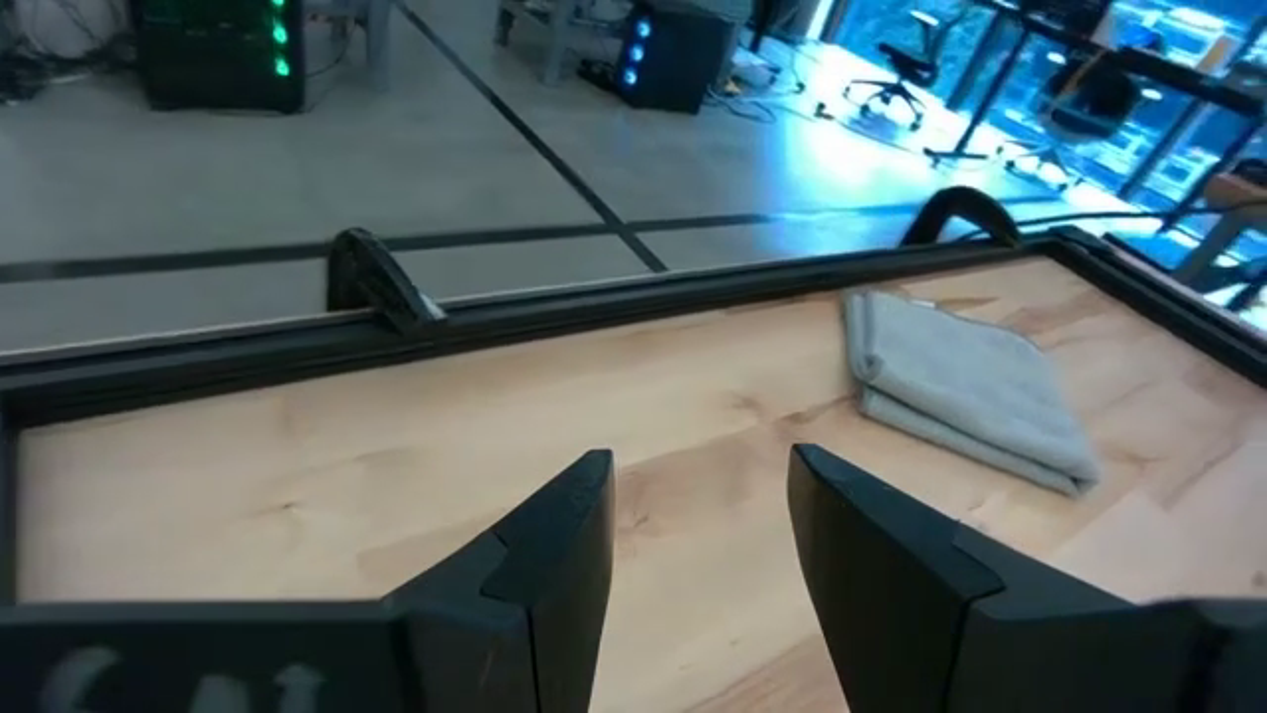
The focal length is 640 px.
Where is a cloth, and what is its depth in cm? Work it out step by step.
Location: (957, 379)
Endpoints: (846, 338), (1082, 430)
Size in pixels = √((1082 − 846)² + (430 − 338)²) = 253 px
Physical size ≈ 15.5 cm
Depth = focal length × physical size / size in pixels = 640 × 15.5 / 253 = 39.2 cm
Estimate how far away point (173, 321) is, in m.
1.400
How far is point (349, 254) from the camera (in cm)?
31.7
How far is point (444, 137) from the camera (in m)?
2.411
